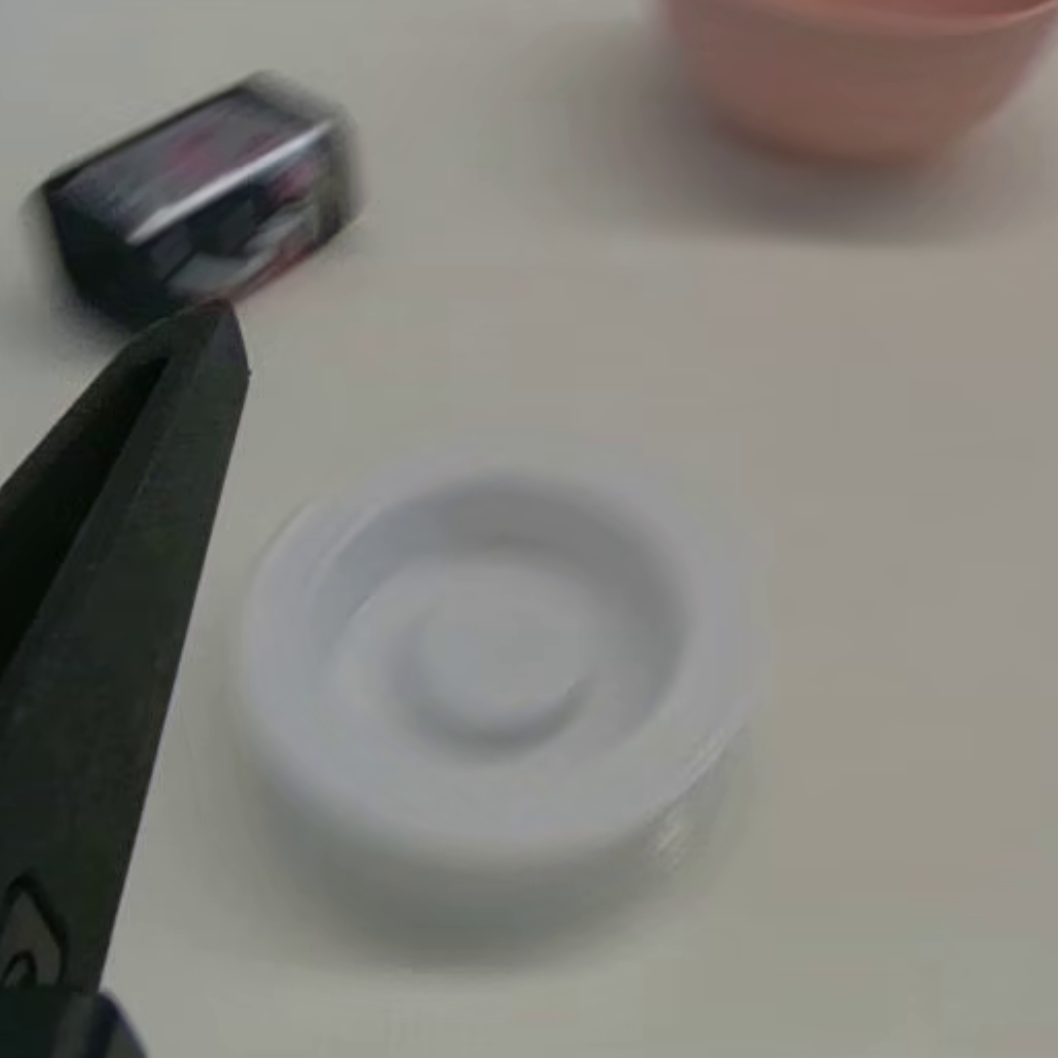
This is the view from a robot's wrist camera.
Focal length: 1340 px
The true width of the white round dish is 97 mm.
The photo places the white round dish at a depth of 284 mm.
